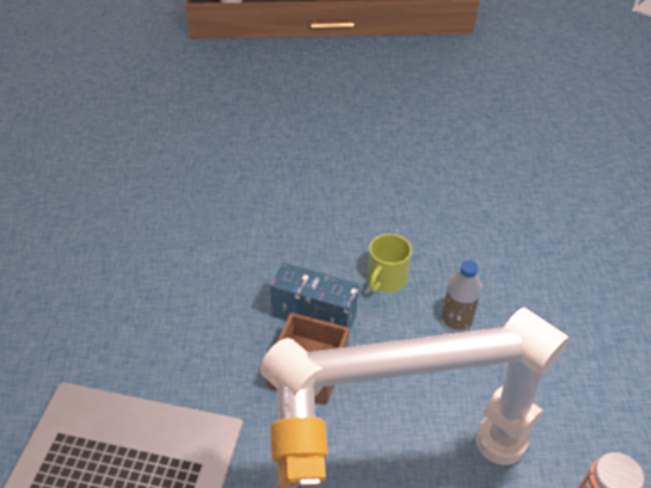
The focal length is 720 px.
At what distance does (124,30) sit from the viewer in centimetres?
214.7

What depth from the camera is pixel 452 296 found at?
52.10 inches

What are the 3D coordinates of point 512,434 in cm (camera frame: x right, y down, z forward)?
(29.3, 29.8, 112.9)

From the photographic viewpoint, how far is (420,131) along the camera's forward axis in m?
1.82

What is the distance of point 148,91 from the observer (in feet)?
6.34

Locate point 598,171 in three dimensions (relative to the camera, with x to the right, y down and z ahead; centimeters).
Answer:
(63.9, -16.8, 172.2)

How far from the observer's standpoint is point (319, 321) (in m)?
1.33

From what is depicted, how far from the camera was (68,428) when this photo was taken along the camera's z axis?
122.2cm

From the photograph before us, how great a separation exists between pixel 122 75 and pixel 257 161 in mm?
538

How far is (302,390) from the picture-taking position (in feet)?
3.10

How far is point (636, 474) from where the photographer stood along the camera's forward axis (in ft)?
3.44

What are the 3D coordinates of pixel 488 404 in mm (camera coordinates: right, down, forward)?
(260, 255, 1145)

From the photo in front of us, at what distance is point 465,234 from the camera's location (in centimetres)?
157.4
